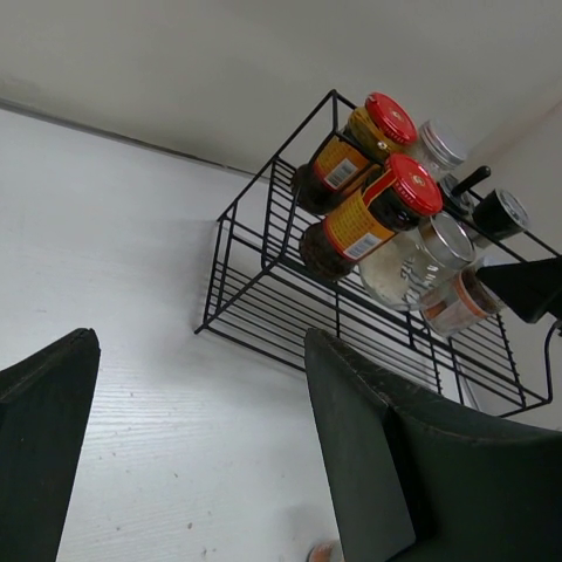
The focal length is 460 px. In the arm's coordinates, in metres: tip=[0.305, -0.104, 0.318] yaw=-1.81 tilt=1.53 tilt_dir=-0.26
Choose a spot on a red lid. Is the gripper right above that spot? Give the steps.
Red lid: pixel (388, 116)
Where the gripper would land: (18, 503)
Offset right in the image ~ 0.216 m
Offset up in the image ~ 0.324 m
Image right, in the arm's axes = (cos(yaw), sin(yaw)) = (cos(-1.81), sin(-1.81)) = (-0.237, -0.972)
Image up, in the arm's axes = (-sin(yaw), cos(yaw)) = (0.972, -0.237)
Move = offset right * image right + offset up * image up = 0.216 * (-0.237, -0.972) + 0.324 * (0.972, -0.237) = (0.264, -0.287) m
Goal = tip + move = (0.305, -0.104) + (0.264, -0.287) = (0.569, -0.391) m
Distance to move = sqrt(0.264**2 + (-0.287)**2) = 0.390 m
Lined up (within 0.02 m)? 0.390 >= 0.02, so no
